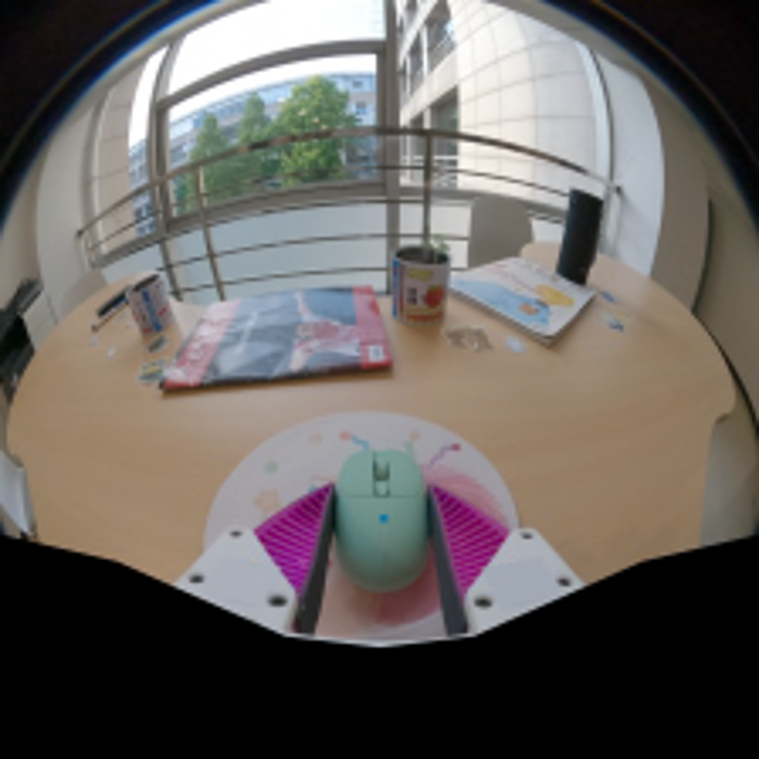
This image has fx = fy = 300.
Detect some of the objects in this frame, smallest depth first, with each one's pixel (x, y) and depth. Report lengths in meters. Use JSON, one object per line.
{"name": "round mouse pad", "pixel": [296, 462], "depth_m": 0.225}
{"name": "potted plant tin can", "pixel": [421, 276], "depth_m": 0.328}
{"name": "red magazine", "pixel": [310, 330], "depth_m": 0.360}
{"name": "black cylindrical speaker", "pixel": [581, 238], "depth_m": 0.455}

